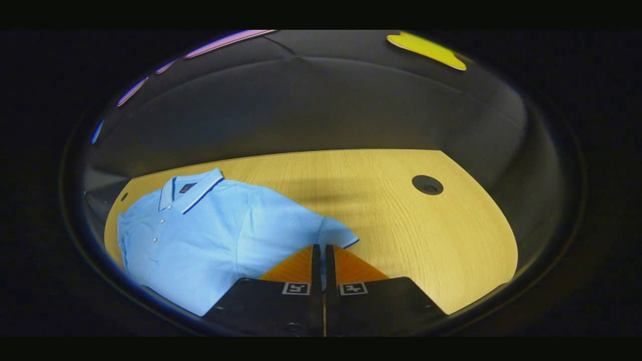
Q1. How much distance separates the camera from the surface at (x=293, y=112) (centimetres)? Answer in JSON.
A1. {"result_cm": 23.4}

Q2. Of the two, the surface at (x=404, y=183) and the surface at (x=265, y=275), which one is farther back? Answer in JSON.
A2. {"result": "surface at (x=404, y=183)"}

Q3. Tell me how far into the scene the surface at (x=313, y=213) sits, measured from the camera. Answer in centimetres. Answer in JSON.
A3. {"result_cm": 19.1}

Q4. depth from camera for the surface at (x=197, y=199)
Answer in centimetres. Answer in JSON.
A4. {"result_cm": 20.6}

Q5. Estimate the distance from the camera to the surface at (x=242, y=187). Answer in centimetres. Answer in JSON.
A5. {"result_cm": 23.2}

